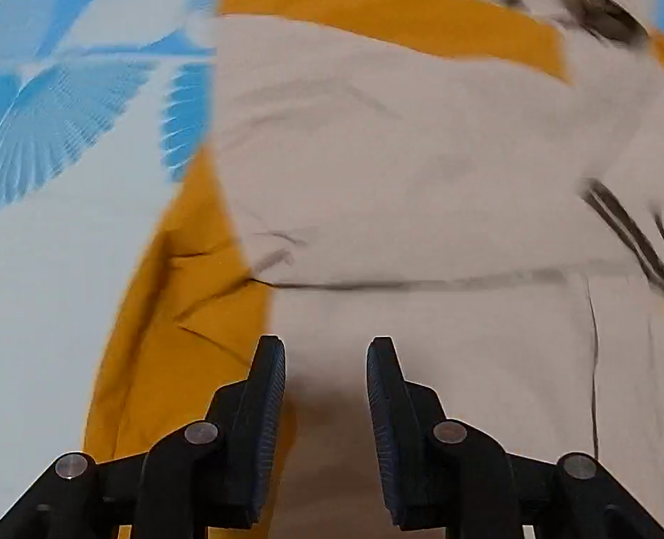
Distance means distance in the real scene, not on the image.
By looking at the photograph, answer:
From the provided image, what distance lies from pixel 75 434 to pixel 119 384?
6.2 cm

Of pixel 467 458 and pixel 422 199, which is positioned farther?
pixel 422 199

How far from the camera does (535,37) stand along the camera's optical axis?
27.3 centimetres

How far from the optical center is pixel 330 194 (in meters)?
0.227

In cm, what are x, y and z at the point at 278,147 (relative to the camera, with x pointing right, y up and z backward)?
(-3.0, 6.8, -23.5)

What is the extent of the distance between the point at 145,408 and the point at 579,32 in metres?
0.429

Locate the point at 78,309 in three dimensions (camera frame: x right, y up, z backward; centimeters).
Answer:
(-15.5, -2.7, -23.5)

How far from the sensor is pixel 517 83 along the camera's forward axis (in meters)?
0.260

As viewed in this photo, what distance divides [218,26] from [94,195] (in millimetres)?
154

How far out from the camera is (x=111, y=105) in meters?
0.279

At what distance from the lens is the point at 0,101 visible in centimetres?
28.0

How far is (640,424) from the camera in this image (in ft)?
0.582

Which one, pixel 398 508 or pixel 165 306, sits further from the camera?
pixel 165 306

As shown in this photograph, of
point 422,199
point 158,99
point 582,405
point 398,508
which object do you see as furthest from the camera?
point 158,99

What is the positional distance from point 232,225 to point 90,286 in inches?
4.17

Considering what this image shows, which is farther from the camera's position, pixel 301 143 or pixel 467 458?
pixel 301 143

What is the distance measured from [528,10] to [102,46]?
366 millimetres

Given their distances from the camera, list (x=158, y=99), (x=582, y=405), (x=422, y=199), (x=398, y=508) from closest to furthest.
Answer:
(x=398, y=508), (x=582, y=405), (x=422, y=199), (x=158, y=99)

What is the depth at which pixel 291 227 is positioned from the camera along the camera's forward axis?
21.9 cm

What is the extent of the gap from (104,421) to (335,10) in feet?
1.018

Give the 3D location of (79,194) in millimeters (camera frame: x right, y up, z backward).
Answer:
(-171, 48, -257)

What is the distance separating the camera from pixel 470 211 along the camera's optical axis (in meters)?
0.227

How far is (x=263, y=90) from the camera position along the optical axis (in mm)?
251
